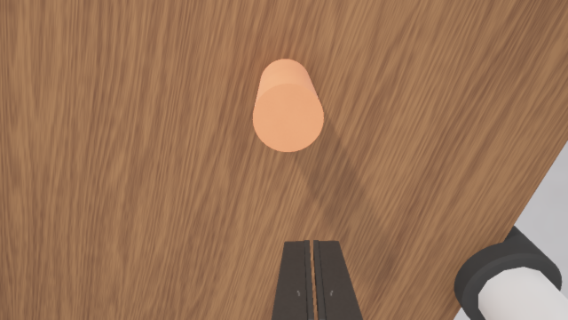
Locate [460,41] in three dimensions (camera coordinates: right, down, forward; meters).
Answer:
(0.127, -0.085, 0.262)

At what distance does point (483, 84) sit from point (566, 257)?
4.294 ft

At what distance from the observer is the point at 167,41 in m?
0.259

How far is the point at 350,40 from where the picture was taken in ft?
0.854

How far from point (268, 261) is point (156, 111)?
0.166m

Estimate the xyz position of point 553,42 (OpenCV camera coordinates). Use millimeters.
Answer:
(195, -85, 263)

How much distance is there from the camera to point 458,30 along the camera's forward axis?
25.9 cm

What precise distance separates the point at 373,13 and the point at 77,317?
1.266 feet

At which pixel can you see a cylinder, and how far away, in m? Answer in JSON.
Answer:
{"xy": [287, 108], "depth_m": 0.190}

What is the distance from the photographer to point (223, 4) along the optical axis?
0.250 m

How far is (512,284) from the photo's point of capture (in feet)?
1.005

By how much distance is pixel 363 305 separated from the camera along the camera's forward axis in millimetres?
360

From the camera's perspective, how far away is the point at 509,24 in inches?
10.15

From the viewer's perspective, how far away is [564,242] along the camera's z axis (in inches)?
47.48

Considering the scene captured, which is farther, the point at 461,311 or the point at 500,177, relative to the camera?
the point at 461,311

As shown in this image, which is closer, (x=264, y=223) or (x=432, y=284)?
(x=264, y=223)

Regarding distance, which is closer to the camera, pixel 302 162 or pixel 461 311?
pixel 302 162

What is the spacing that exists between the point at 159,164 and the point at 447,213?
0.820ft
